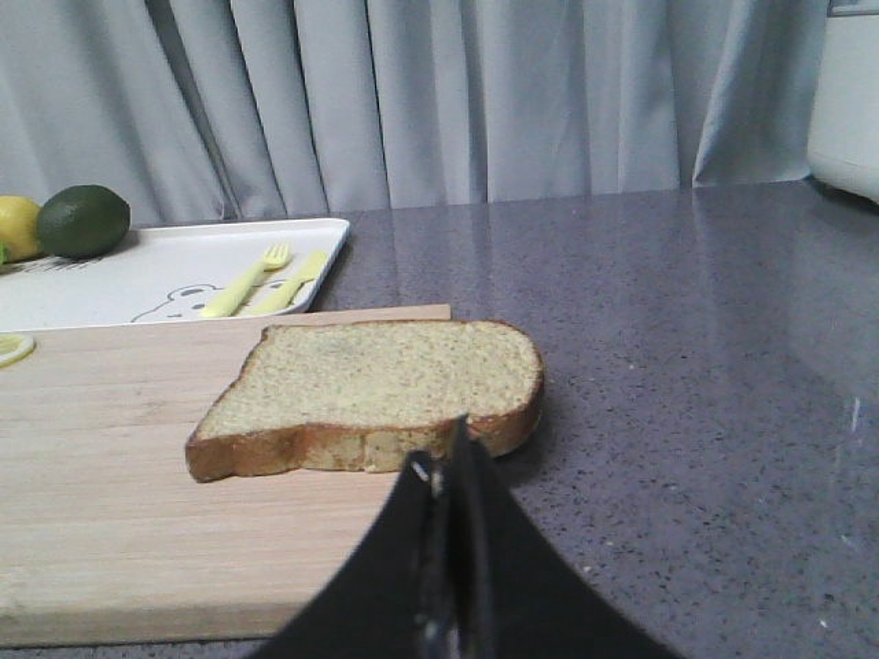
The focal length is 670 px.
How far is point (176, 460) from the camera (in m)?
0.284
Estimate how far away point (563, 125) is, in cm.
72.5
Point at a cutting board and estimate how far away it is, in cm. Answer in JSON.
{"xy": [124, 508], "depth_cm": 25.6}
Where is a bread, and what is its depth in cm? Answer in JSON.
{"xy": [378, 394], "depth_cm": 28.5}
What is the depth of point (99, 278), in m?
0.587
